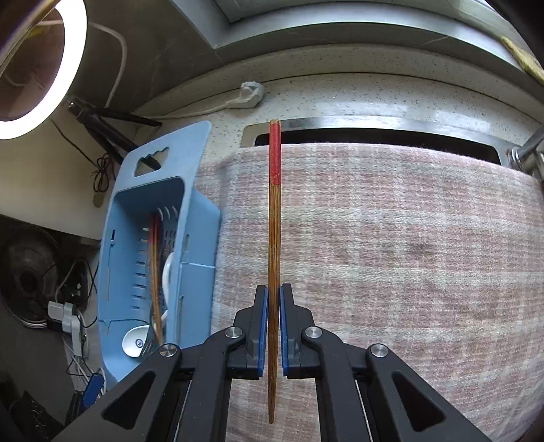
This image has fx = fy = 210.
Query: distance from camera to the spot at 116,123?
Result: 31.5cm
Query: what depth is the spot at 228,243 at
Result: 20.2cm
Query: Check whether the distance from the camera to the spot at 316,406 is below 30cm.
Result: yes
